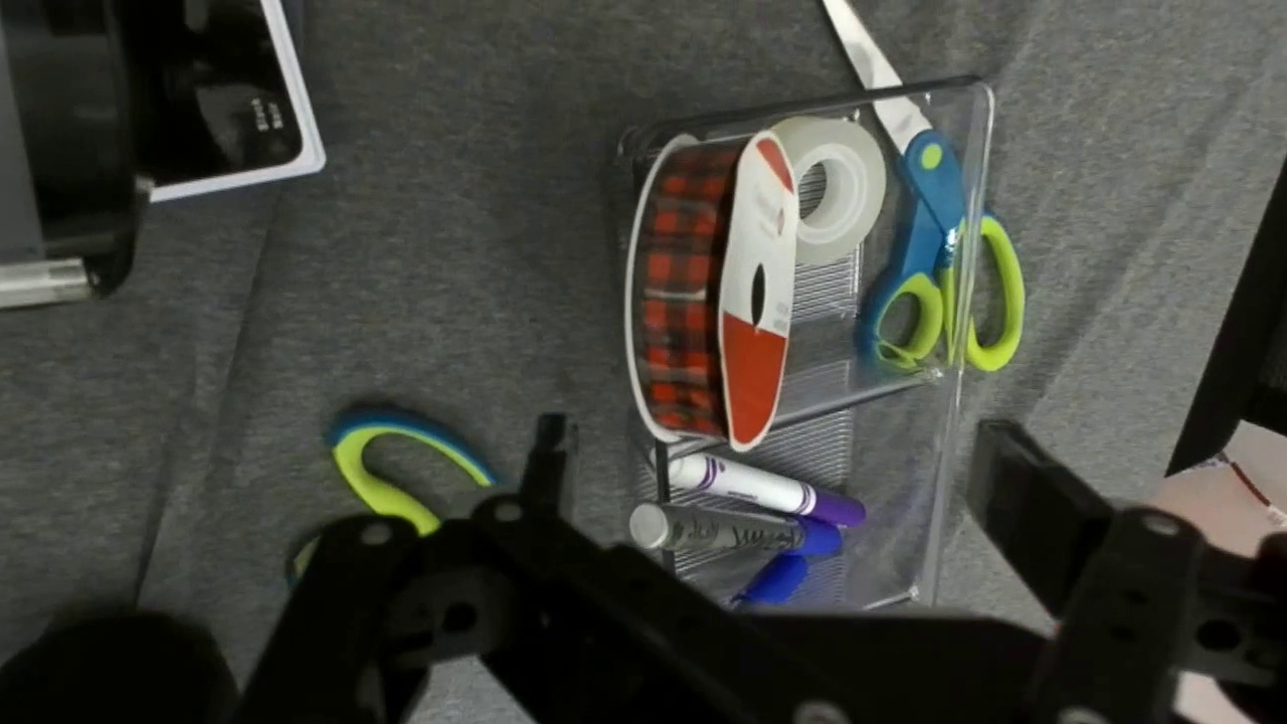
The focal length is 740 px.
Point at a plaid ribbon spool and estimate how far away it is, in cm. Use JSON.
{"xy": [690, 194], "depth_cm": 20.4}
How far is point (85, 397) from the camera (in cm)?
22.7
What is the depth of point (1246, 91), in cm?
37.4
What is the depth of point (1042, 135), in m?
0.335
